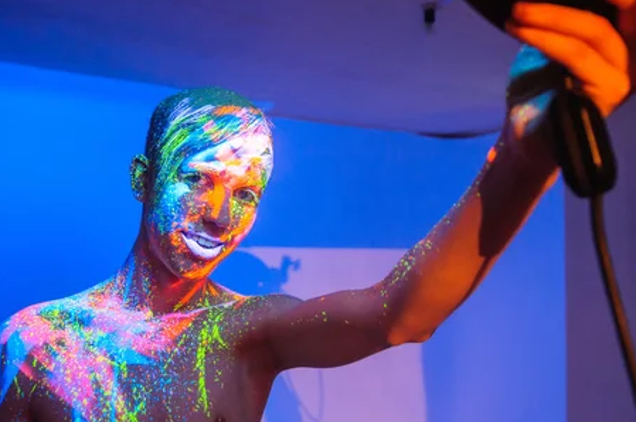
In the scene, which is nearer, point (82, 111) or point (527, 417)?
point (82, 111)

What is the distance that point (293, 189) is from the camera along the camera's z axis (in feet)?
11.1

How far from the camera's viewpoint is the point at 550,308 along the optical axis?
3.50 metres

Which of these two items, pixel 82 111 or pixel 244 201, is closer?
pixel 244 201

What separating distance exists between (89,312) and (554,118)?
40.1 inches

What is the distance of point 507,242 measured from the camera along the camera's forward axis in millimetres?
647

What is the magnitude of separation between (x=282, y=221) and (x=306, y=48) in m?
1.22

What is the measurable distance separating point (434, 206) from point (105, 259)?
2.22m

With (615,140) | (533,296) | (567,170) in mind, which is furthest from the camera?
(533,296)

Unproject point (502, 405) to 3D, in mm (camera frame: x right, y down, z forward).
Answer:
(1206, 1272, 3867)

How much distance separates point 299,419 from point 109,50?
2226 millimetres

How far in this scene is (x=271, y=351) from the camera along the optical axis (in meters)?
1.15

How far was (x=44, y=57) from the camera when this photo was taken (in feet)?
8.42

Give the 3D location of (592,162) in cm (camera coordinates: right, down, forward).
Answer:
(18, -3, 37)

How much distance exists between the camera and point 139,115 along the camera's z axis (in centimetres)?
292

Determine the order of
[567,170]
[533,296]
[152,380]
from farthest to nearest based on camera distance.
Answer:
[533,296] > [152,380] > [567,170]

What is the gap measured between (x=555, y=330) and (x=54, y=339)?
119 inches

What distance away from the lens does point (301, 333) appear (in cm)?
105

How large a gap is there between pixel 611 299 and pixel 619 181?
300 centimetres

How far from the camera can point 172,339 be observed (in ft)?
3.75

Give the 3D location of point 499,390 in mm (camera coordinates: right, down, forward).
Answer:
(1197, 1179, 3895)

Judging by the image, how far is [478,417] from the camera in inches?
158
